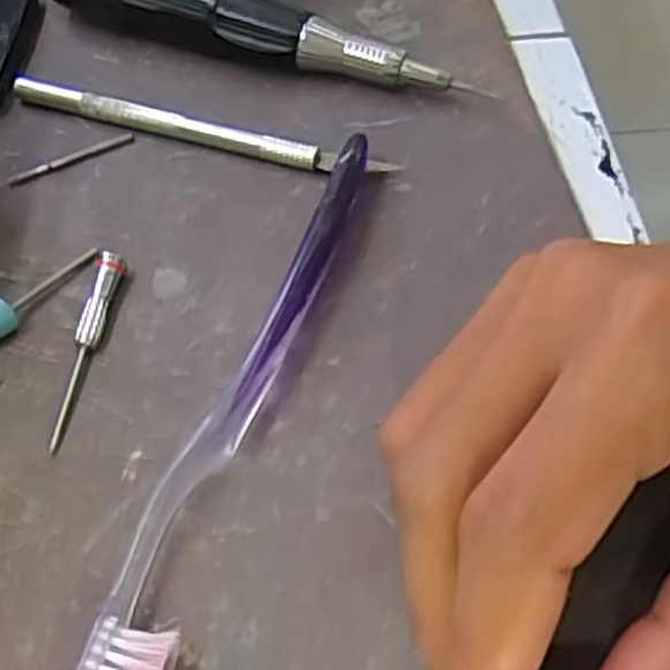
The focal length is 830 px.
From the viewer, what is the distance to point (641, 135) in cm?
142.5

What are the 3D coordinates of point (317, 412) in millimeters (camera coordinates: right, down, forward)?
(-5, 19, 218)

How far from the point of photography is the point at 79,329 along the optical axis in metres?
0.23

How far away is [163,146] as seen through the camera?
27.3cm

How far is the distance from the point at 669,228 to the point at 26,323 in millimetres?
1492

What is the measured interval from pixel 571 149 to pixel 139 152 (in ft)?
0.47

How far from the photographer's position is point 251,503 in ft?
0.67

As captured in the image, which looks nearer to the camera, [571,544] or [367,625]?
[571,544]

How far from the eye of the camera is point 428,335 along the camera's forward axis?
230 millimetres

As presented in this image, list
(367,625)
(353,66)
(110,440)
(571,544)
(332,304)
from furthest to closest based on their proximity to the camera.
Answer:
(353,66) > (332,304) > (110,440) > (367,625) > (571,544)

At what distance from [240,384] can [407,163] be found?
9.9cm

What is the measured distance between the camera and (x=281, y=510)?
20.3 cm

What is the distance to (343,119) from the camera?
0.917 ft

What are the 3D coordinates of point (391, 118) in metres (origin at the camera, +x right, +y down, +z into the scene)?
(0.019, -0.073, 0.278)

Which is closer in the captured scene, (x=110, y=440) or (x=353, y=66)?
(x=110, y=440)

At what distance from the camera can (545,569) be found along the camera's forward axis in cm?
14.3

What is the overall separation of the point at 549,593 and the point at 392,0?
242 millimetres

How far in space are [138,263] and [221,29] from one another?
0.10 metres

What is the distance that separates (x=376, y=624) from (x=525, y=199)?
0.436 feet

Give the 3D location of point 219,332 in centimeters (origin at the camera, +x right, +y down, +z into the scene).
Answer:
(-3.2, -0.1, 23.1)

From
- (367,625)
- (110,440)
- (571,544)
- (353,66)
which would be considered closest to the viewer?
(571,544)

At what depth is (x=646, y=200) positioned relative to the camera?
5.022 feet

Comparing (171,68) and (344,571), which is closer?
(344,571)
